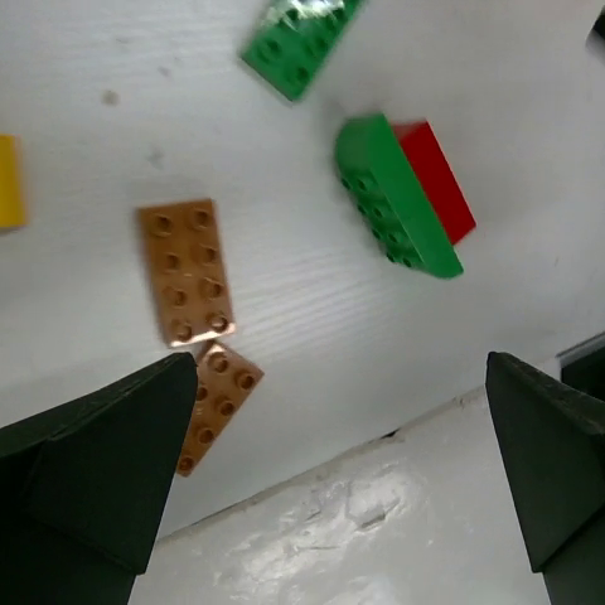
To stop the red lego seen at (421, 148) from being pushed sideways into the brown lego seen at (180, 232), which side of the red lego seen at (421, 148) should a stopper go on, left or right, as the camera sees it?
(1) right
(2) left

(2)

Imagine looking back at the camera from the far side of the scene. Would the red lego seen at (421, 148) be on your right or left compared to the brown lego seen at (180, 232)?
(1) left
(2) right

(1)

